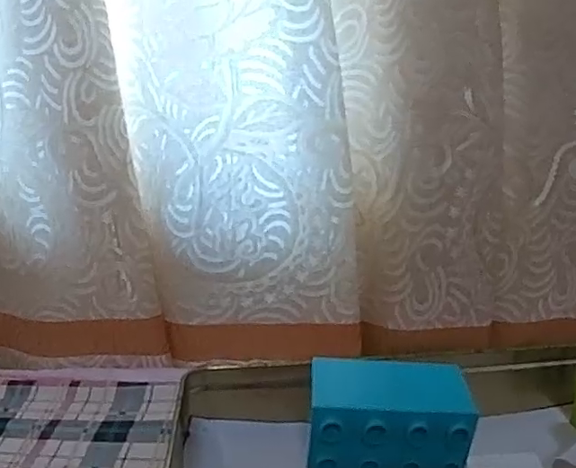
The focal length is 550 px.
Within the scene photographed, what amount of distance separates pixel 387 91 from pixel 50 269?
26.6cm

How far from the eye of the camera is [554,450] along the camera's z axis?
0.269m

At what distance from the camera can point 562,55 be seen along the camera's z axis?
0.344m

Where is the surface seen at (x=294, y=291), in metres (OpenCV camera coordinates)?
(0.004, 0.040, 0.383)

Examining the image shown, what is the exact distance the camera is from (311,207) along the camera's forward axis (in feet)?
1.193

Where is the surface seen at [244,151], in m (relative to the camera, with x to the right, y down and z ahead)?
(-0.027, -0.053, 0.349)

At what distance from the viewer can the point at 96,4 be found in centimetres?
32.0

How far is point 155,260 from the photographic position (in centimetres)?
38.6

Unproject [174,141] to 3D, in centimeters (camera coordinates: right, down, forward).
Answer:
(-7.3, -6.2, 35.4)

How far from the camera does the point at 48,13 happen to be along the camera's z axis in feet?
1.015

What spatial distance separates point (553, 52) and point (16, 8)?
36.2 cm

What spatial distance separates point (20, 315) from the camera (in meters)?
0.388

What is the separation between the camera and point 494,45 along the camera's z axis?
344mm

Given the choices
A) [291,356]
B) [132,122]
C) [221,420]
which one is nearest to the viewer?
[221,420]

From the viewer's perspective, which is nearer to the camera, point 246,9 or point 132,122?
point 246,9

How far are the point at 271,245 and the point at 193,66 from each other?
0.130 metres

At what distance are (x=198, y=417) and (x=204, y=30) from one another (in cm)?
23.3

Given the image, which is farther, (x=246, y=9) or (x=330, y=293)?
(x=330, y=293)

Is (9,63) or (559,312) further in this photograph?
(559,312)

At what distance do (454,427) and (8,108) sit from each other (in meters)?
0.335

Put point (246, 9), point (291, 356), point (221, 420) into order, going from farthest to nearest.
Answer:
point (291, 356) → point (246, 9) → point (221, 420)

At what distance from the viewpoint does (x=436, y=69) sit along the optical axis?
0.351m

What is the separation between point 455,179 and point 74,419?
0.987 feet
